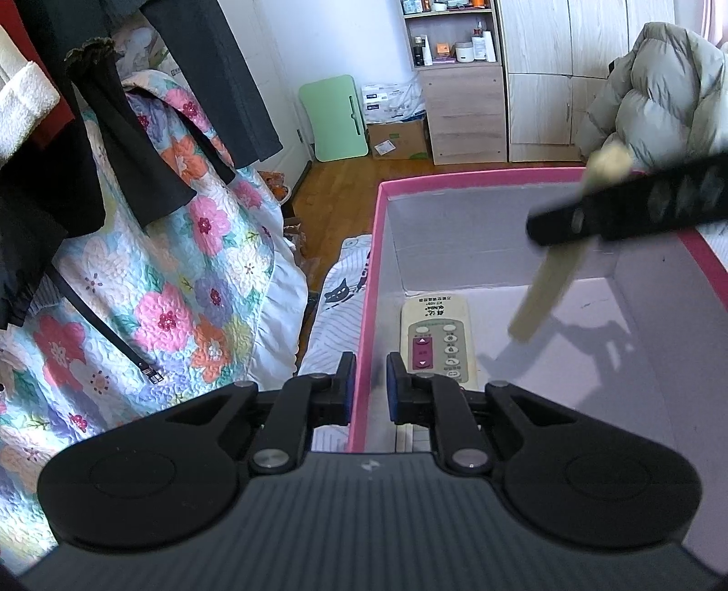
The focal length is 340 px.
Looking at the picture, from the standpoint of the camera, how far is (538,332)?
0.23 meters

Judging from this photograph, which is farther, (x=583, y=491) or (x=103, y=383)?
(x=103, y=383)

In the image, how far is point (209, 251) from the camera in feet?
2.93

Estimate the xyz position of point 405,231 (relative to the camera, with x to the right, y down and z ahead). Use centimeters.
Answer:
(3.0, -3.5, 23.8)

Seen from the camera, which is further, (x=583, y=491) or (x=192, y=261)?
(x=192, y=261)

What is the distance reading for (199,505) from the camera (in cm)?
4.3

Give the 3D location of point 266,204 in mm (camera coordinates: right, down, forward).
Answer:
(-332, -262, 1104)

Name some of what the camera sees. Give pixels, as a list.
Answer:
- open pink box [477,175]

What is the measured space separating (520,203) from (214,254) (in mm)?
885

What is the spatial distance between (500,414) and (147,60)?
39.69 inches

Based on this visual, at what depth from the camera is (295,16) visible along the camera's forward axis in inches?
63.55

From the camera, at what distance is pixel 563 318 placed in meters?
0.24

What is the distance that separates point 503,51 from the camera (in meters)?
1.34

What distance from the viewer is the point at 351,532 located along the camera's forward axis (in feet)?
0.14

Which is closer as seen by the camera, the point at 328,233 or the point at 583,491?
the point at 583,491

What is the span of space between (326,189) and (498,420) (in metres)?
2.08

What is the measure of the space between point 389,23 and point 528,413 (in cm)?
217.4

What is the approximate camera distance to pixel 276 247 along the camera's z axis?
1.10 metres
